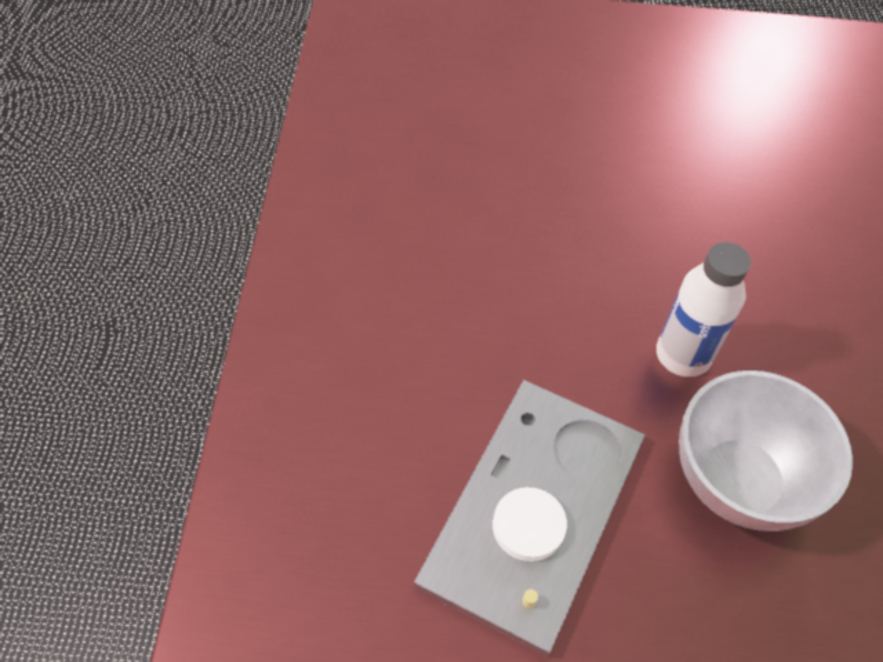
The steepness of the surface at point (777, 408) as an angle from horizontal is 67 deg.
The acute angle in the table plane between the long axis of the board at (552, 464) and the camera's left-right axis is 63 deg.
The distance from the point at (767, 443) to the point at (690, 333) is 4 inches.
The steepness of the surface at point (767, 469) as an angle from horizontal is 0 deg.
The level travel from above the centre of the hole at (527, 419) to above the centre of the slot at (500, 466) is 2 inches.
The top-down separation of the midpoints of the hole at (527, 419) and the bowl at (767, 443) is 6 inches.
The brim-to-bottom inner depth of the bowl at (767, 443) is 2 inches.
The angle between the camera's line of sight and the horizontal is 56 deg.
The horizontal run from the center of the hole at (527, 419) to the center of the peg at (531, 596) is 5 inches.
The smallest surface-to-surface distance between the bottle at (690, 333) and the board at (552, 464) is 3 inches.
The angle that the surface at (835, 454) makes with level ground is 81 deg.
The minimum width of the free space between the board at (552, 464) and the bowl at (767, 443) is 1 inch.
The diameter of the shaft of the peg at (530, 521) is 2 inches.
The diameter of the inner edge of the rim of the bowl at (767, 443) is 4 inches.
